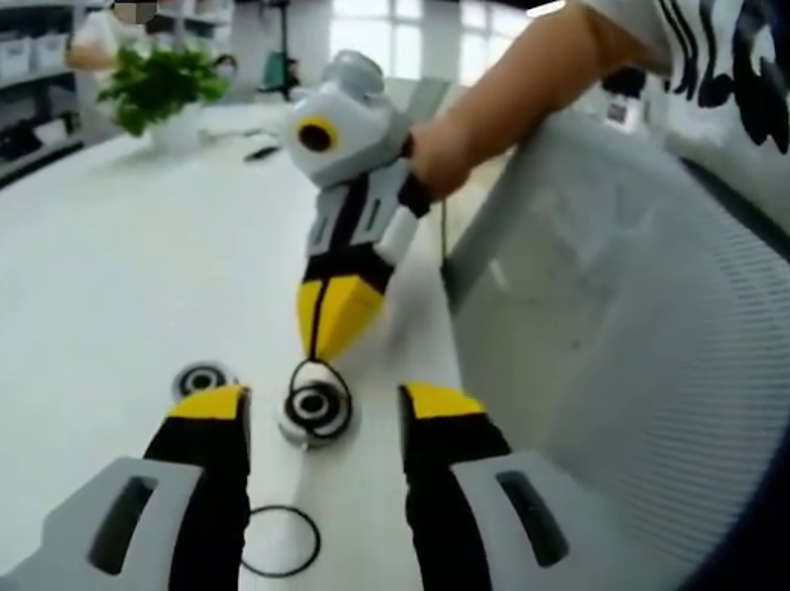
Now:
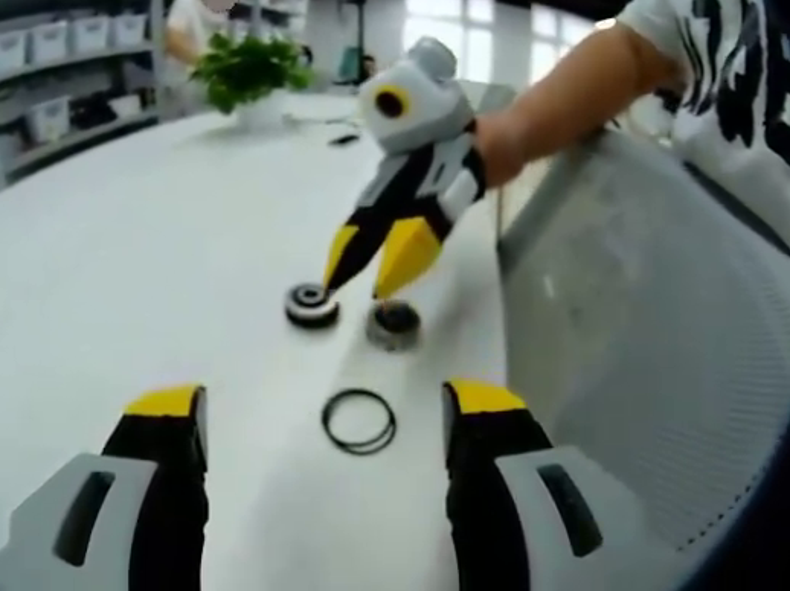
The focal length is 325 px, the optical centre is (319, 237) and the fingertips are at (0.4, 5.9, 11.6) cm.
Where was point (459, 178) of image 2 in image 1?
[397, 218]
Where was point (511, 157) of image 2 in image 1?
[454, 172]
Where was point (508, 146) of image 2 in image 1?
[450, 162]
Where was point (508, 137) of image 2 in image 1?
[449, 151]
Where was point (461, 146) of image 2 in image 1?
[397, 175]
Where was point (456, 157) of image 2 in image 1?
[392, 190]
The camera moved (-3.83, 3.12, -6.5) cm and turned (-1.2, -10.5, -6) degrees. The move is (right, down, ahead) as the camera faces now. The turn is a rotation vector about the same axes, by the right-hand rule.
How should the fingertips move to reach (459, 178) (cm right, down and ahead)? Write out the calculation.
Match in image 1: (397, 218)
Lens distortion: too large to triangulate
Estimated depth ≈ 18.5 cm
Right of the camera ≈ 8.7 cm
Down from the camera ≈ -3.6 cm
Offset = (right, down, depth) − fingertips = (8.7, -3.6, 18.5) − (0.4, 5.9, 11.6) = (8.3, -9.5, 6.9) cm
Between the fingers? no
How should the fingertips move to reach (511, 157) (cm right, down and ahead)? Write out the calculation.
Match in image 1: (454, 172)
Lens distortion: too large to triangulate
Estimated depth ≈ 23.8 cm
Right of the camera ≈ 16.5 cm
Down from the camera ≈ -6.9 cm
Offset = (right, down, depth) − fingertips = (16.5, -6.9, 23.8) − (0.4, 5.9, 11.6) = (16.1, -12.8, 12.2) cm
Between the fingers? no
